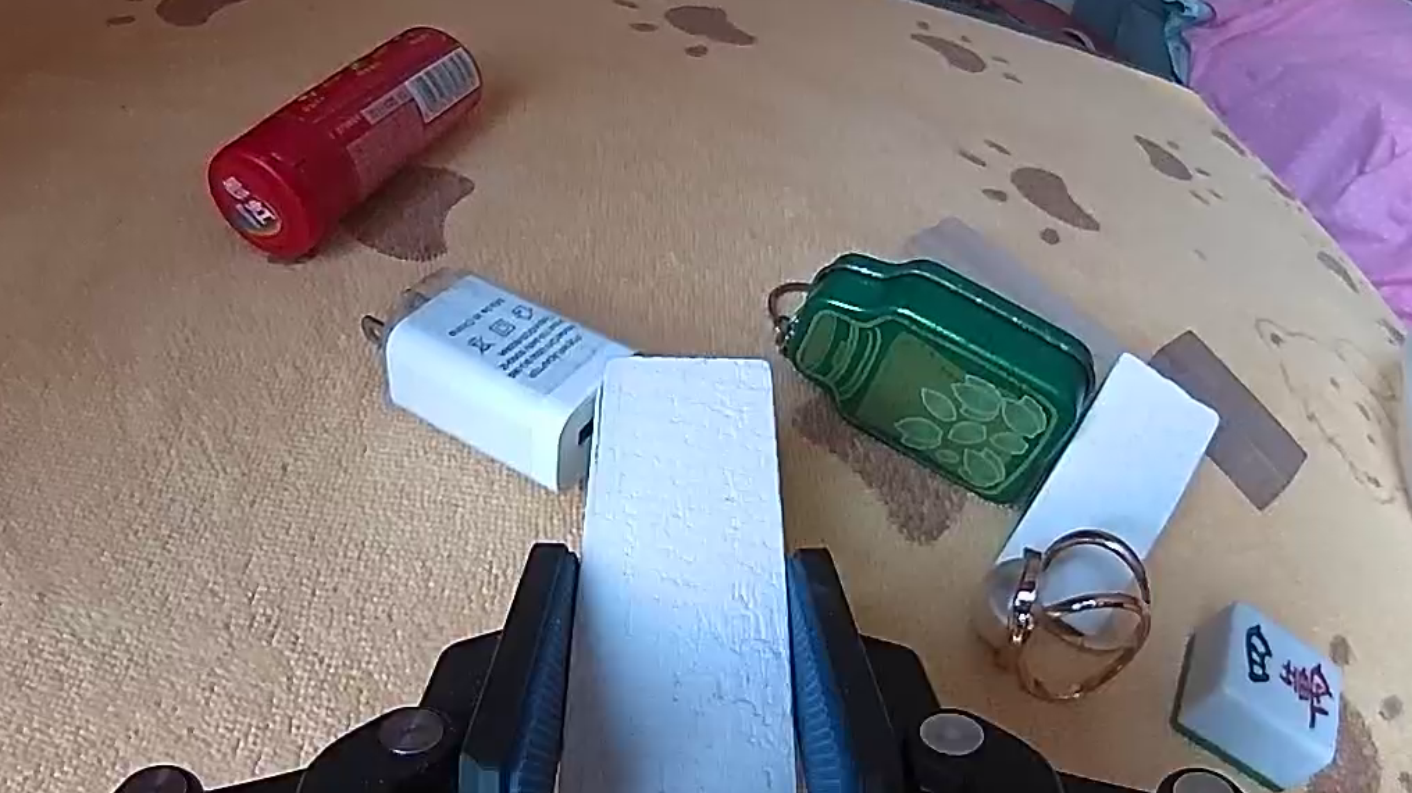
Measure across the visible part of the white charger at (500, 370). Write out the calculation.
Physical size ≈ 3.2 cm
Edge pixels: (464, 443), (534, 303)
Size in the image = √((534 - 464)² + (443 - 303)²) = 157 px
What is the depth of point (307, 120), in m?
0.19
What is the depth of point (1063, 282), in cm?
27.5
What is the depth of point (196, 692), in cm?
11.9
